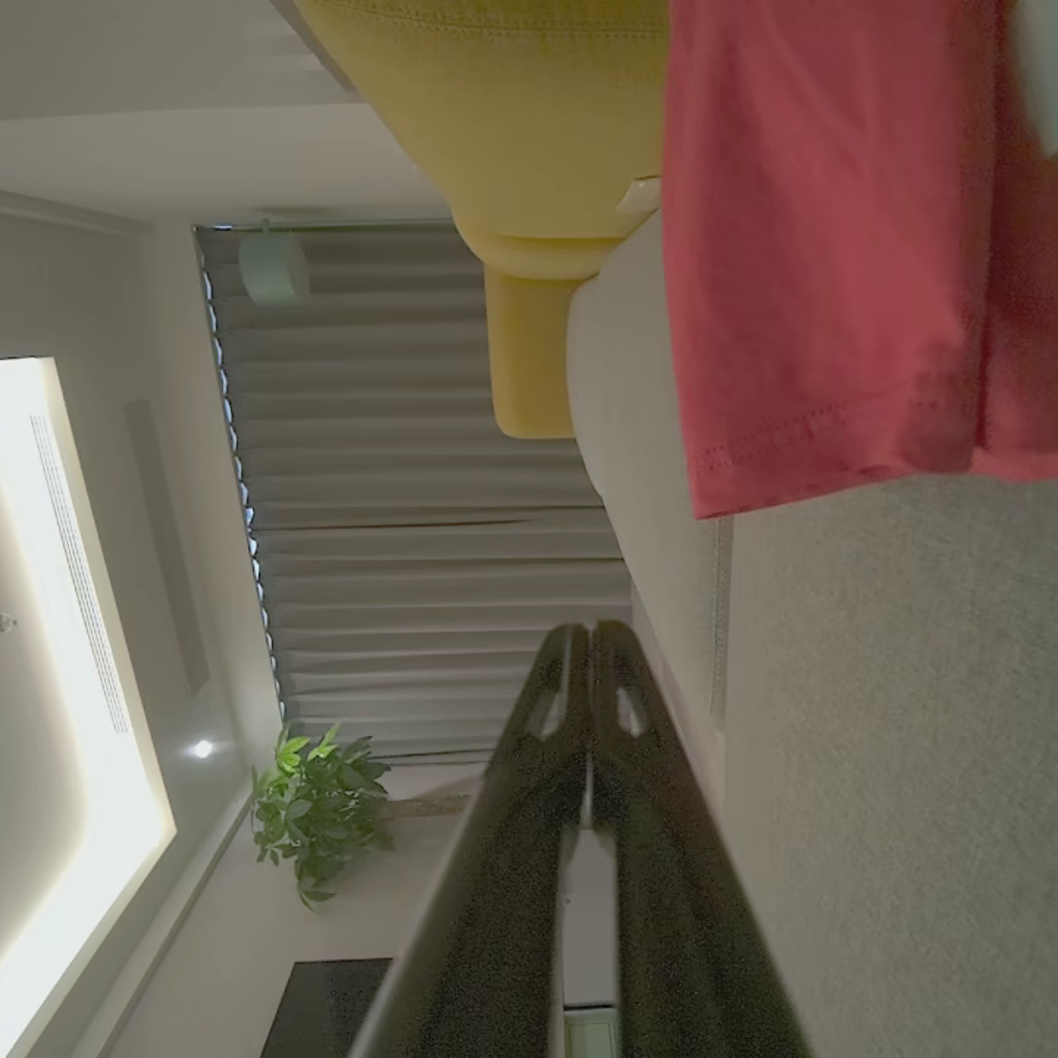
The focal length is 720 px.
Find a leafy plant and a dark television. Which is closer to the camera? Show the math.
Leafy plant: pixel (318, 795), depth ≈ 351.8 cm
Dark television: pixel (329, 989), depth ≈ 287.2 cm
Depths: 287.2 < 351.8
Closer: dark television
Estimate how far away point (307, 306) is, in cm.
358.5
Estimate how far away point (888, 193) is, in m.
0.13
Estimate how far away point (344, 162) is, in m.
2.20
